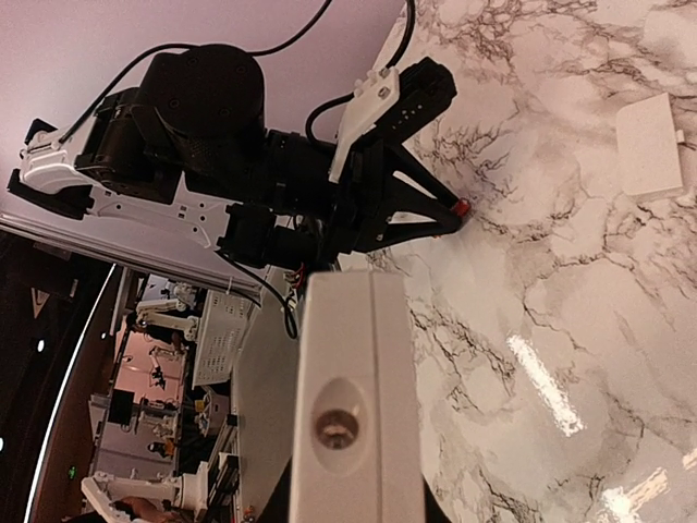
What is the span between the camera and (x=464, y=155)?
0.978ft

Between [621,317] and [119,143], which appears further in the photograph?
[119,143]

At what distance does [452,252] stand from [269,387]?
0.463 meters

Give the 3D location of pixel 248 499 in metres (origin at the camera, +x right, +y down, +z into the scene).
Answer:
(-0.167, 0.441, 0.578)

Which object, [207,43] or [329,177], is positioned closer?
[329,177]

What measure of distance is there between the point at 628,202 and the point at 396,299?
17.9 cm

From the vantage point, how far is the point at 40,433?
9.995ft

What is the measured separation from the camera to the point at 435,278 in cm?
29.7

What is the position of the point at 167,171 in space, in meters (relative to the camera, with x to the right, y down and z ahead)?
(-0.119, -0.060, 0.236)

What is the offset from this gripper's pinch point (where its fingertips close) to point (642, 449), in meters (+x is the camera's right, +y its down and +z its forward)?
(0.132, 0.034, 0.020)

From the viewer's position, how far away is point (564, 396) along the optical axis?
16.3cm

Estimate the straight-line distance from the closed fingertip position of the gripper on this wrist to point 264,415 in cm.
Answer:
58.7

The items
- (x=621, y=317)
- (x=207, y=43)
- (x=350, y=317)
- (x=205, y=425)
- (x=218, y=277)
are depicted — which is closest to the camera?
(x=350, y=317)

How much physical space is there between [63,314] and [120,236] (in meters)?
4.819

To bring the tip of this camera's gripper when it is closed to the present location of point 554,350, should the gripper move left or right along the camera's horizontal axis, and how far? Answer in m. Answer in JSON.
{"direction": "right", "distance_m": 0.115}

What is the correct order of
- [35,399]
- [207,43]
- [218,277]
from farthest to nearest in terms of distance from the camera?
[35,399] → [218,277] → [207,43]

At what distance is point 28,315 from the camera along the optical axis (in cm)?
338.4

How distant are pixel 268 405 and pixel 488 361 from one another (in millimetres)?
477

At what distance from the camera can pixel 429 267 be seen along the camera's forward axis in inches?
12.07

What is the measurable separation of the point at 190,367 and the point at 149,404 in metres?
0.535

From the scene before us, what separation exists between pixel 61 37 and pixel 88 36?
0.061 meters

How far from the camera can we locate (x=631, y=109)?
148 mm

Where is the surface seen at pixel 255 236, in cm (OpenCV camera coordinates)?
(-11.8, -3.0, 51.5)

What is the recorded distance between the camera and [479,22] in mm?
315

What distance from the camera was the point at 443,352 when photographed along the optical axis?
0.262 metres

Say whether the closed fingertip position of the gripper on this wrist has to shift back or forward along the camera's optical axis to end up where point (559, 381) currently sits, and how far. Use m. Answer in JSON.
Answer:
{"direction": "forward", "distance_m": 0.075}
